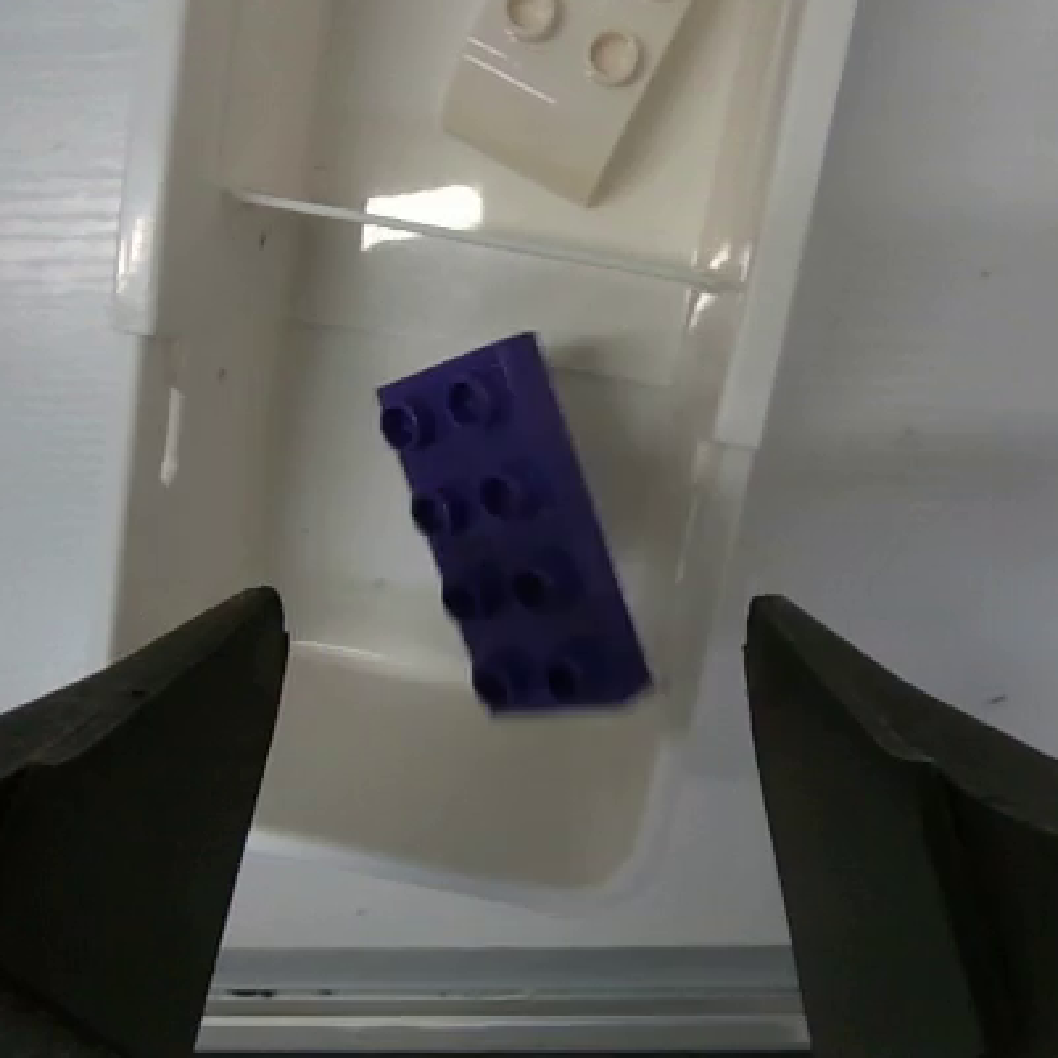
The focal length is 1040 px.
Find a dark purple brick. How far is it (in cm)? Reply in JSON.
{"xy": [507, 558], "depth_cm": 16.6}
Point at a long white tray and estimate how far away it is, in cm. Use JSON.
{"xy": [188, 426], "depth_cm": 17.9}
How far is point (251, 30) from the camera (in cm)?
17.3
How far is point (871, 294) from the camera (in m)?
0.21
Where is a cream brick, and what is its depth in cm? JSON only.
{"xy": [579, 38], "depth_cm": 18.6}
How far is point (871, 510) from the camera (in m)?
0.21
